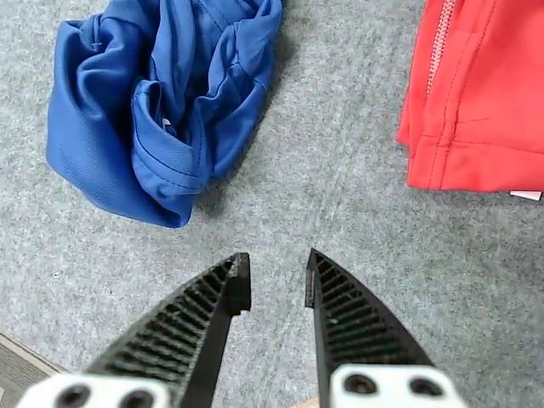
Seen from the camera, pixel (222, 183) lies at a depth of 278 millimetres.
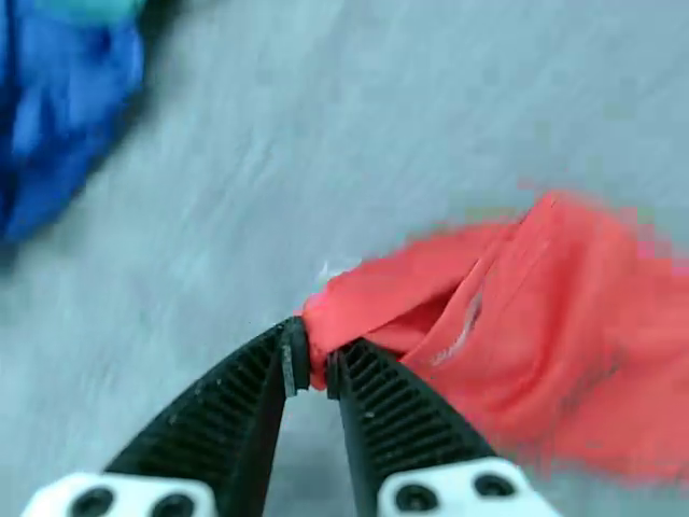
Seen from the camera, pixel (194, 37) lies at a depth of 260 millimetres.
